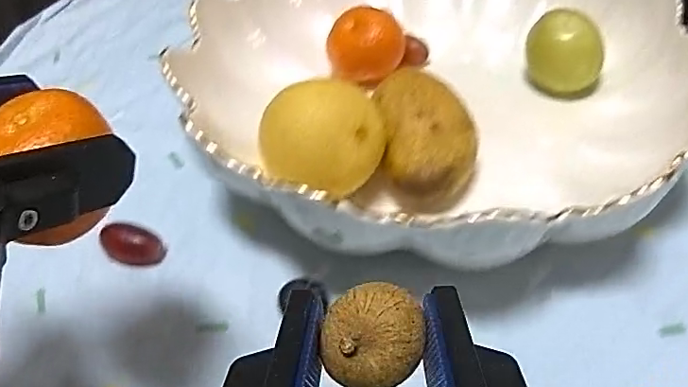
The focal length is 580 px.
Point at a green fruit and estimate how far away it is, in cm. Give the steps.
Location: (563, 44)
Edges: (564, 8), (564, 96)
Apparent size = 96 - 8 = 88 px
Real size ≈ 5.0 cm
Distance from the camera = focal length * real size / apparent size = 580 * 5.0 / 88 = 33.0 cm
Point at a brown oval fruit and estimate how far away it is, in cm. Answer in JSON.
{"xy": [374, 326], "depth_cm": 10.5}
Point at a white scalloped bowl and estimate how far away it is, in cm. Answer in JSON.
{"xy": [563, 168], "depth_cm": 28.4}
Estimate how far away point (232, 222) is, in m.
0.276
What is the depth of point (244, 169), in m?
0.216
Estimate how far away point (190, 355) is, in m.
0.221
